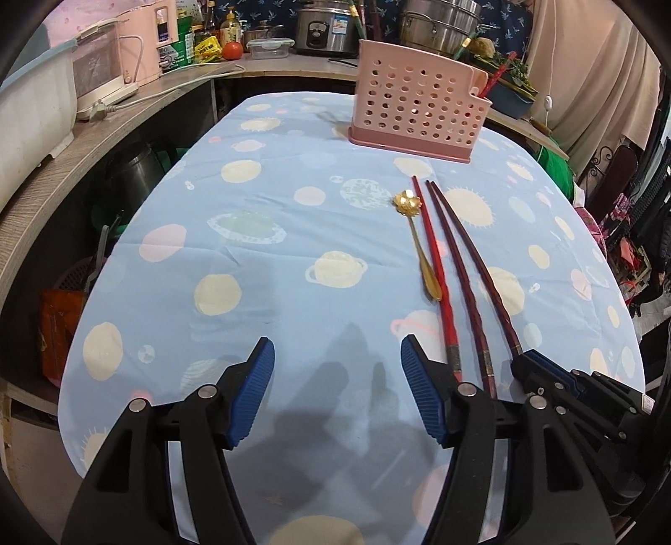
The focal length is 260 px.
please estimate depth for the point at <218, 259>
About 0.184 m

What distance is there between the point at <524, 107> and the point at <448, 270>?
About 0.806 m

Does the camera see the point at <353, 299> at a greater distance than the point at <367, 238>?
No

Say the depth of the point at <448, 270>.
About 0.201 m

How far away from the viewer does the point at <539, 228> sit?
About 0.257 m

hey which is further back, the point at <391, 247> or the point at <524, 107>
The point at <524, 107>

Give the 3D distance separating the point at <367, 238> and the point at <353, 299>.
About 0.060 m

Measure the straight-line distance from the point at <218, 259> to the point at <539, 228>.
About 0.367 m

